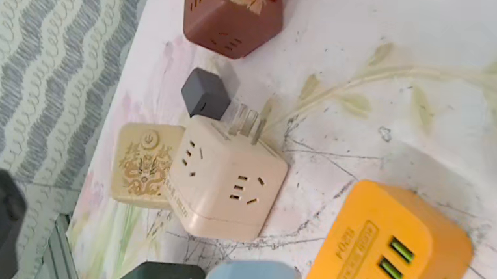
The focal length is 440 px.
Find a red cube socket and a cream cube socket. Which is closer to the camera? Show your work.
Red cube socket: pixel (233, 1), depth: about 30.4 cm
Cream cube socket: pixel (228, 172), depth: about 26.5 cm
Depths: 26.5 < 30.4
Closer: cream cube socket
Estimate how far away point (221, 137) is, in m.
0.27
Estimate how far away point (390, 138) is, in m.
0.23
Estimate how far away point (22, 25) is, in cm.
56.5
